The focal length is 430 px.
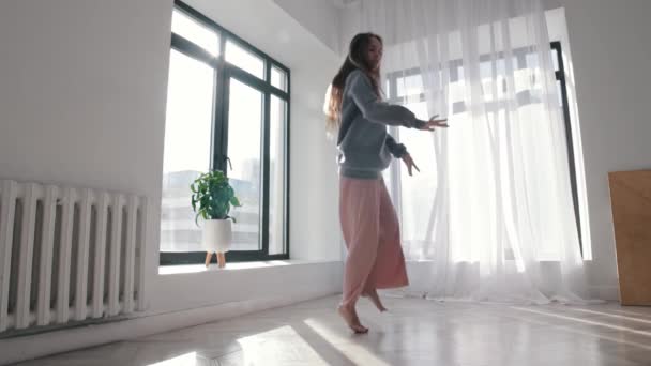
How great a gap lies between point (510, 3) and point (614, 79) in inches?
36.2

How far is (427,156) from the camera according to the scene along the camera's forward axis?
11.2 feet

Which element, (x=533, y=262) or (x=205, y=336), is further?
(x=533, y=262)

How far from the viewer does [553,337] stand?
1699 millimetres

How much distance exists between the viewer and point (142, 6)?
204 centimetres

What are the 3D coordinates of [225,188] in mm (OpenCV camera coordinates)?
(-602, 35, 2564)

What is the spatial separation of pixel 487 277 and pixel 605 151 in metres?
1.17

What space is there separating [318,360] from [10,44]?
1.52 m

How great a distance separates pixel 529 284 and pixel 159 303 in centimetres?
232

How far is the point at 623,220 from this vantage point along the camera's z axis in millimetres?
2703

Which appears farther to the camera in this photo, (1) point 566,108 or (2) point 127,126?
(1) point 566,108

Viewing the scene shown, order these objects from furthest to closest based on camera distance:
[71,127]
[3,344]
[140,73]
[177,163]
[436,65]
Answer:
[436,65] > [177,163] > [140,73] > [71,127] > [3,344]

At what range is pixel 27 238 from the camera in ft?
4.65

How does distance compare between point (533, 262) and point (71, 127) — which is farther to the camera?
point (533, 262)

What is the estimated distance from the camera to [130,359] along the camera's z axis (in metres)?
1.47

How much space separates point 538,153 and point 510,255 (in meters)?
0.76

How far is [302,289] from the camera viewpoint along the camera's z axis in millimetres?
3090

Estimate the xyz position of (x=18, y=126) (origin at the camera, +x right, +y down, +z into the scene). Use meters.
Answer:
(-1.08, -0.20, 1.50)

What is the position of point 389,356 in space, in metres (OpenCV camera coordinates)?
(0.21, 0.57, 1.41)

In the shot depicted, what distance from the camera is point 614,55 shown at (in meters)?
2.93

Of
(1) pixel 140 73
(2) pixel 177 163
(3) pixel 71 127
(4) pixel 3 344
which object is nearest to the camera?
(4) pixel 3 344

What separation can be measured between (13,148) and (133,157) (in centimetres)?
49

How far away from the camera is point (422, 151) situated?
3.45 metres
